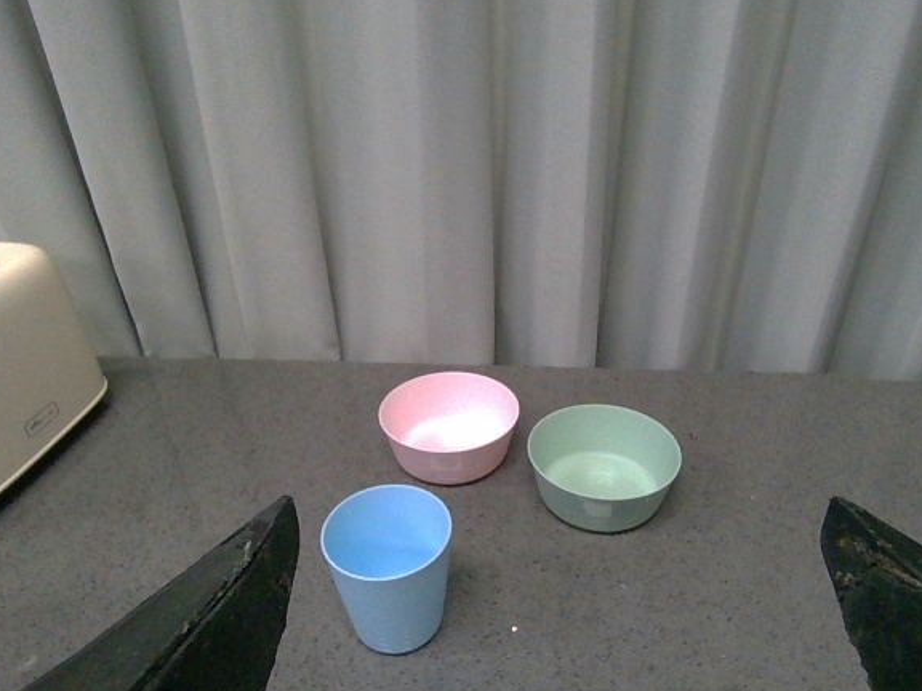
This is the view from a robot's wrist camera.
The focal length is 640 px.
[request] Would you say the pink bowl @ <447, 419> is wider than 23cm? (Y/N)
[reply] N.
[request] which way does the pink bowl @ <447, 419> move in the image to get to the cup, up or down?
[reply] Down.
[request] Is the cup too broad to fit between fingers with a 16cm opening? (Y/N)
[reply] N.
